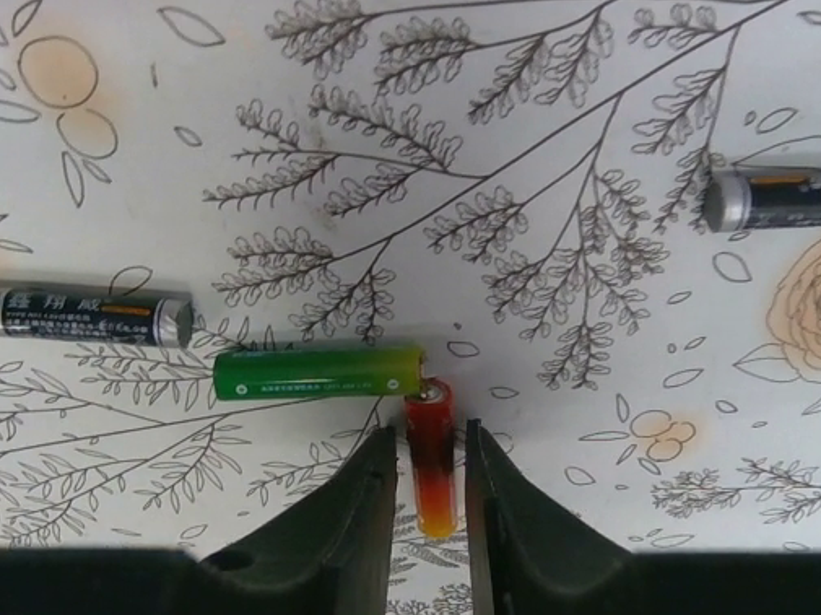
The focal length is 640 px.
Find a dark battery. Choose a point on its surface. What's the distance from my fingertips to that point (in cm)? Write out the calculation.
Where the fingertips would meet: pixel (430, 441), depth ~ 14.9 cm
Dark battery: pixel (18, 311), depth ~ 12.0 cm
Ahead = object depth - fingertip depth = 12.0 - 14.9 = -2.9 cm
Right of the fingertips ~ -7.8 cm
Down from the fingertips ~ -2.8 cm
Total distance = sqrt(ahead**2 + right**2 + down**2) = sqrt((-2.9)**2 + (-7.8)**2 + (-2.8)**2) = 8.8 cm
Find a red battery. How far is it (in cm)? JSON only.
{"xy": [430, 409], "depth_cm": 13.9}
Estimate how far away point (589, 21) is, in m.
0.101
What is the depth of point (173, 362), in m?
0.138
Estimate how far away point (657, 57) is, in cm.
10.4
